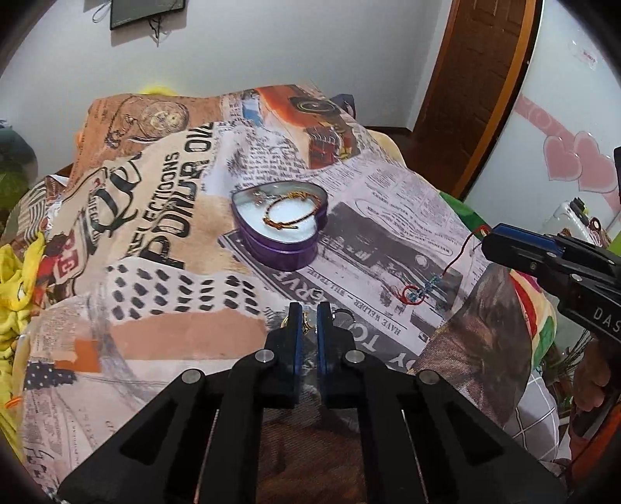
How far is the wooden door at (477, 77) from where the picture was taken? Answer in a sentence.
It's roughly 42.7 in from the lens.
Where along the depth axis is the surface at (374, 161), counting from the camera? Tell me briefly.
14.5 in.
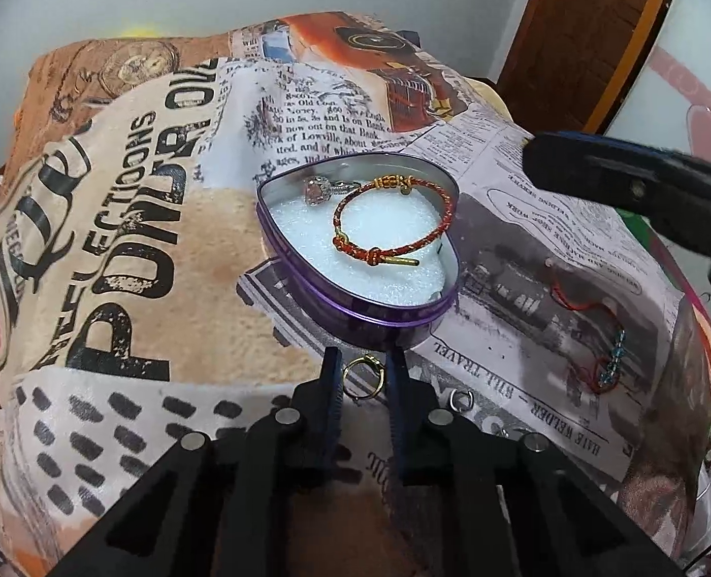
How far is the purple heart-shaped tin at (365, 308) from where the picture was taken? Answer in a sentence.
It's roughly 4.4 in from the lens.
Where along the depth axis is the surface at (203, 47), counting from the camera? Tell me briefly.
16.0 in.
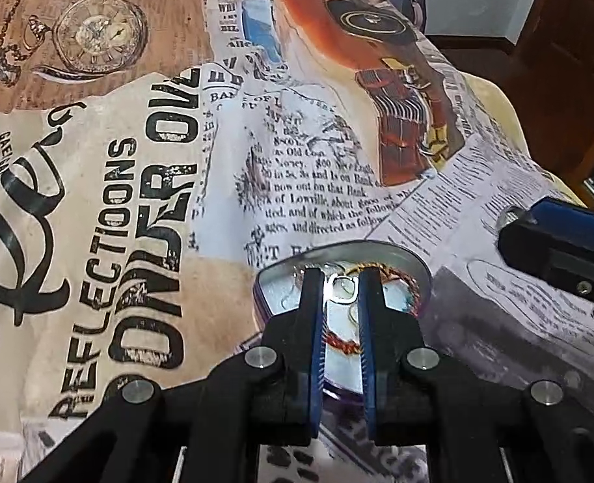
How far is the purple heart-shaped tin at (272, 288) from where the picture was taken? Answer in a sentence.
It's roughly 8.7 in from the lens.
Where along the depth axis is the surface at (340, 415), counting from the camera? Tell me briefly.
7.9 in.
